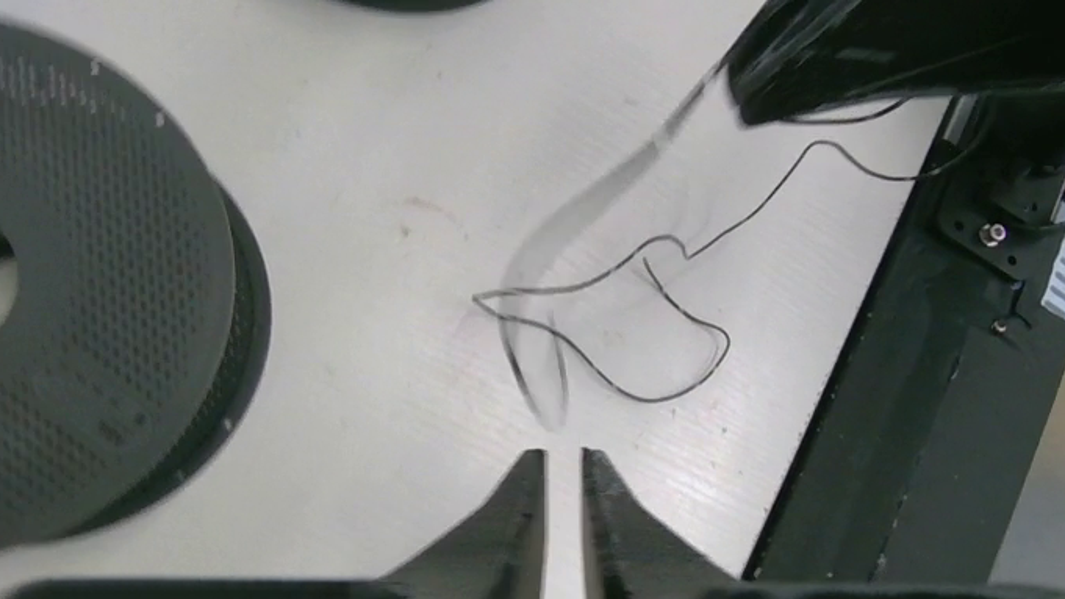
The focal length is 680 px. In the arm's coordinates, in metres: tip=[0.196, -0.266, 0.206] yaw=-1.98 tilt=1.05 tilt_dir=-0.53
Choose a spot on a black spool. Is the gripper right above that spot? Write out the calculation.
Black spool: at (66, 415)
Going straight down, the gripper lands at: (485, 493)
Gap right in the image ≈ -0.153 m
Gap up in the image ≈ 0.025 m
Image right, in the arm's axes = (cos(yaw), sin(yaw)) = (cos(-1.98), sin(-1.98)) = (-0.398, -0.917)
Image up, in the arm's axes = (-sin(yaw), cos(yaw)) = (0.917, -0.398)
Move = gap right × image right + gap up × image up = -0.153 × (-0.398, -0.917) + 0.025 × (0.917, -0.398) = (0.084, 0.130) m
Goal = tip + move = (0.196, -0.266) + (0.084, 0.130) = (0.280, -0.136) m
Distance to move = √(0.084² + 0.130²) = 0.155 m
Lined up (within 0.02 m)? 0.155 ≥ 0.02, so no
